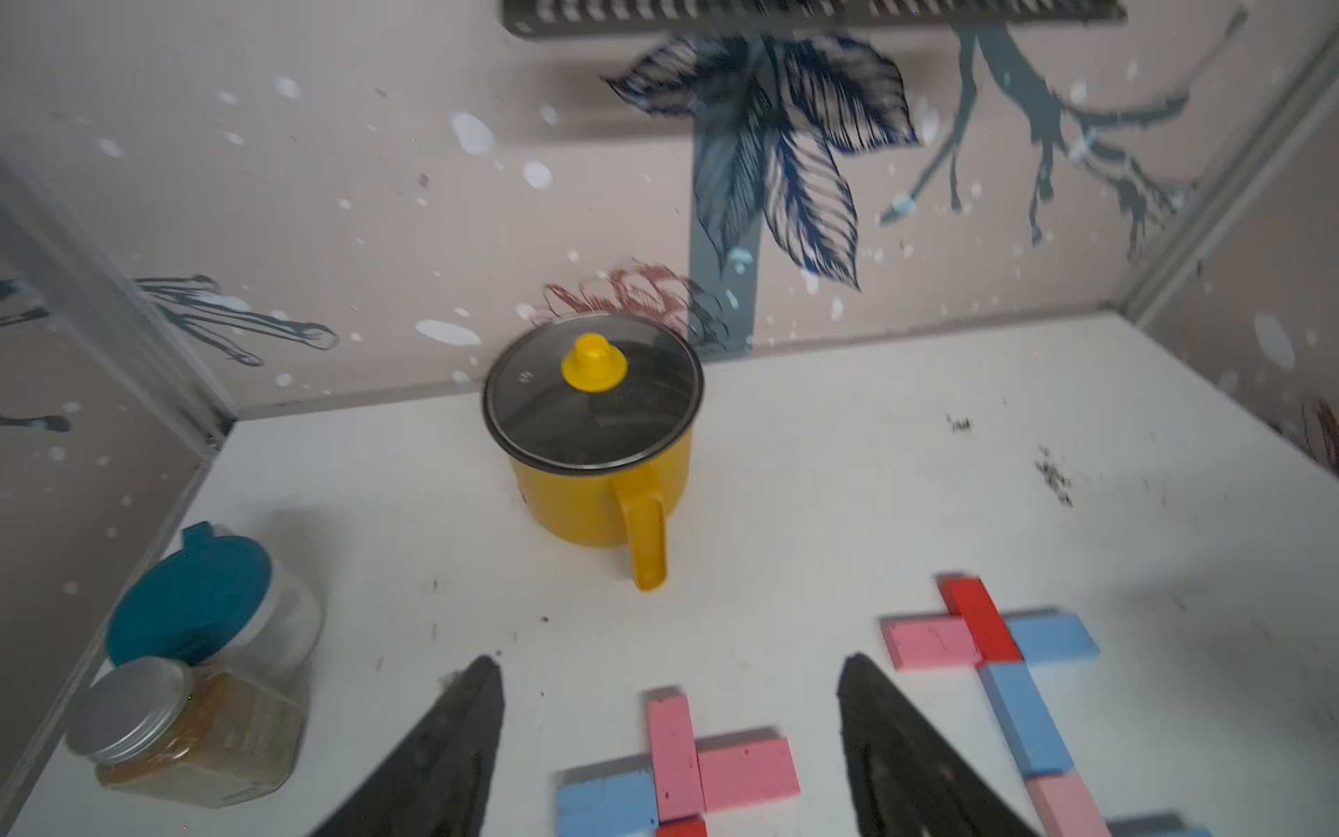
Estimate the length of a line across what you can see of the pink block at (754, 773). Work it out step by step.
Real size ≈ 5.9 cm
Edge pixels: (702, 783), (793, 766)
Size in the image = √((793 - 702)² + (783 - 766)²) = 93 px
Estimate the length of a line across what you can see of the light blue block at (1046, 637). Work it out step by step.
Real size ≈ 5.9 cm
Edge pixels: (1014, 641), (1089, 634)
Size in the image = √((1089 - 1014)² + (641 - 634)²) = 75 px
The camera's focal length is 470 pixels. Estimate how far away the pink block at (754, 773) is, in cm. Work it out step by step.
Distance = focal length · real size / size in the image = 470 · 5.9 / 93 = 29.8 cm
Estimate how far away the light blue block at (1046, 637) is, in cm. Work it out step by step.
Distance = focal length · real size / size in the image = 470 · 5.9 / 75 = 37.0 cm
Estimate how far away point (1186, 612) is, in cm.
38.1
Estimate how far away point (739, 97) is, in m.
0.44
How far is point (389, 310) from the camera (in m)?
0.50
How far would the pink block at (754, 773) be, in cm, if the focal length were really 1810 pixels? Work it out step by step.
Distance = focal length · real size / size in the image = 1810 · 5.9 / 93 = 114.8 cm
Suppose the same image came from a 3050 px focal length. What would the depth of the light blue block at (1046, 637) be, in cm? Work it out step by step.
Distance = focal length · real size / size in the image = 3050 · 5.9 / 75 = 239.9 cm
